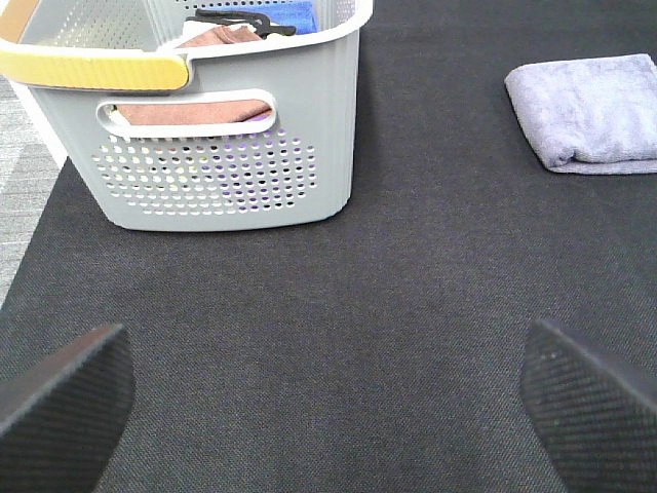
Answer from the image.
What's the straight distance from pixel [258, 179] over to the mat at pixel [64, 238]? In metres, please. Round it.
approx. 0.20 m

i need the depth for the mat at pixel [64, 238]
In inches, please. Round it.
approx. 18 in

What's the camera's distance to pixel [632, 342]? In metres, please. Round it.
approx. 0.37 m

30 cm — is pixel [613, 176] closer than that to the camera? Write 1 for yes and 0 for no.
0

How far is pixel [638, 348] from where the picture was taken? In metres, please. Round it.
approx. 0.37 m

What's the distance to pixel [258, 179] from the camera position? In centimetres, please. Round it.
approx. 39 cm

